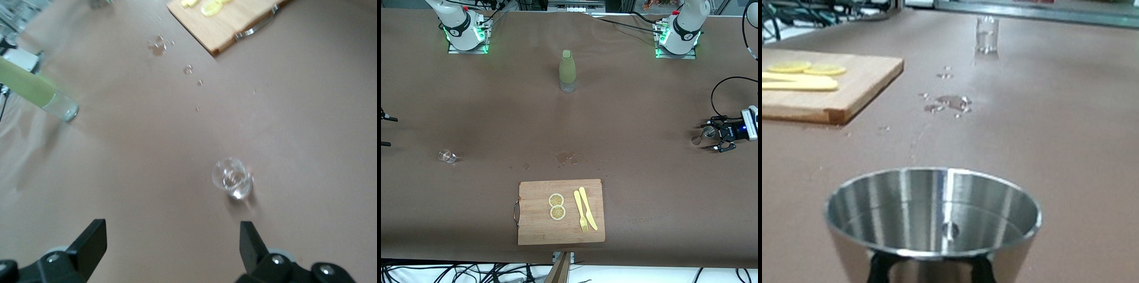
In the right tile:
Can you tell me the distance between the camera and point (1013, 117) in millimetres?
645

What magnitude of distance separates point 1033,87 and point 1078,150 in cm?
29.2

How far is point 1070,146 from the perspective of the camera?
21.84 inches

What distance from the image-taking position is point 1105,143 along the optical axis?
0.57m

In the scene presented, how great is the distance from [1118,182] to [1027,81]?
1.362ft

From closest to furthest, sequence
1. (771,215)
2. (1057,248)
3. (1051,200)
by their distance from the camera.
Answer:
1. (1057,248)
2. (771,215)
3. (1051,200)

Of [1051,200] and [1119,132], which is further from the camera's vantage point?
[1119,132]

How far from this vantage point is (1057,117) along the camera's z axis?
0.66m

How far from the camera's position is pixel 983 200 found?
0.451 ft

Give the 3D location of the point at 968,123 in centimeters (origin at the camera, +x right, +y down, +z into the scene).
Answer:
(2.0, -1.8, 61.2)

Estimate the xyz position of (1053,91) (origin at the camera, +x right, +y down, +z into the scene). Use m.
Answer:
(0.149, -0.071, 0.806)

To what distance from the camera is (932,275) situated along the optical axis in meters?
0.10

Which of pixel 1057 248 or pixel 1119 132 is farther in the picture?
pixel 1119 132

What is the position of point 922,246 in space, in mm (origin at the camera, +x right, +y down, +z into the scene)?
(-7, 27, 140)

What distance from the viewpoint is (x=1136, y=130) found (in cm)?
62.8

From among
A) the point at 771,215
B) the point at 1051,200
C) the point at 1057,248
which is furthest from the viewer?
the point at 1051,200

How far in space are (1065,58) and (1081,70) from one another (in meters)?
0.12

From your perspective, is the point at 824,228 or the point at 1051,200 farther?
the point at 1051,200

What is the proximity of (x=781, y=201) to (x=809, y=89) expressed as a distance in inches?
10.52

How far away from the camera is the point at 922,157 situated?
496mm

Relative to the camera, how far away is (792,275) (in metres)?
0.30

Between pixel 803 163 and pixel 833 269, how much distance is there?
177 mm

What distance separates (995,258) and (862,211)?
4.0 cm
